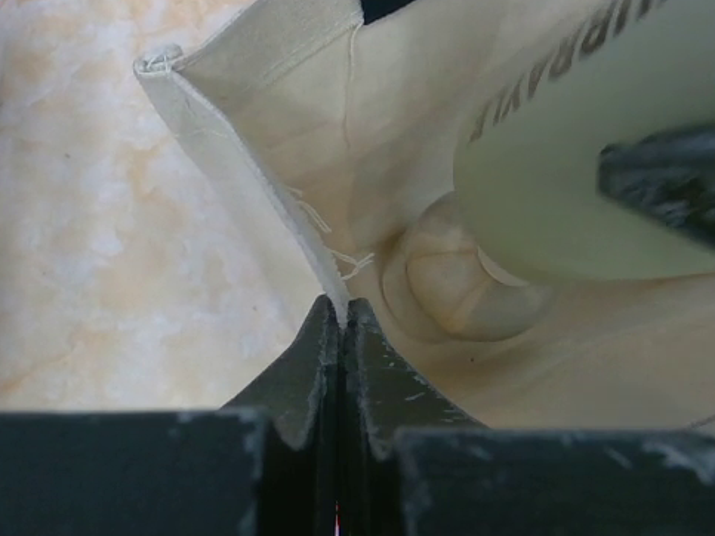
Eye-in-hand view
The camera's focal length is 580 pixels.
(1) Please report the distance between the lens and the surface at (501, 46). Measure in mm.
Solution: 209
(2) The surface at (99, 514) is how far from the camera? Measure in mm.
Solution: 31
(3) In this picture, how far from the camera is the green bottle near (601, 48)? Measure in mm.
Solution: 107
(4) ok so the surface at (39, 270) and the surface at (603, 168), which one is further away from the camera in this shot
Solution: surface at (39, 270)
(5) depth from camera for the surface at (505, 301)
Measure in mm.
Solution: 256
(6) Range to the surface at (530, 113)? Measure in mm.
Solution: 134
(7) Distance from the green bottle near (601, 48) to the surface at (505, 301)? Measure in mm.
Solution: 161
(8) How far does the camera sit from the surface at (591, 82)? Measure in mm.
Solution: 110
